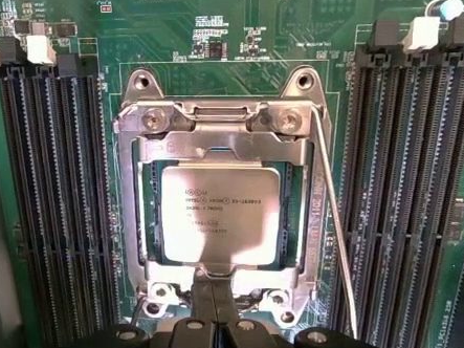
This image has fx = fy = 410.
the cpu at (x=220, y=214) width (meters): 0.04
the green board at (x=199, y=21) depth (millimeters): 138
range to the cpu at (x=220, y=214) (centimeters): 15
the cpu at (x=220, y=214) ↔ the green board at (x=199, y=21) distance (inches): 3
